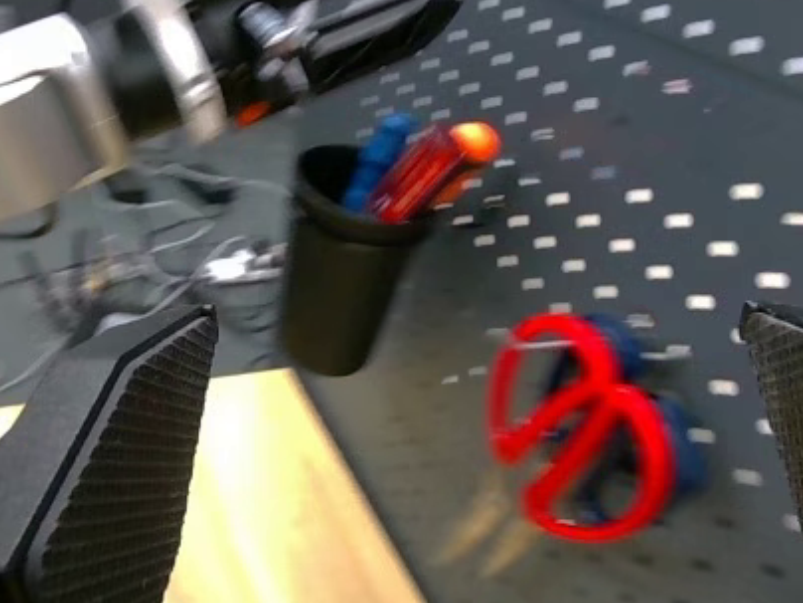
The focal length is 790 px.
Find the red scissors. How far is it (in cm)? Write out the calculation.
Pixel: (601, 397)
Opposite edges: (520, 322), (630, 535)
Span in the image = sqrt((630 - 520)^2 + (535 - 322)^2) = 240 px
Actual span: about 8.8 cm
Depth = focal length * actual span / span in the image = 790 * 8.8 / 240 = 29.0 cm
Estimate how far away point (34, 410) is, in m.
0.071
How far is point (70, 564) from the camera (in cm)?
6.2
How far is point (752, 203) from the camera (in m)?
0.262
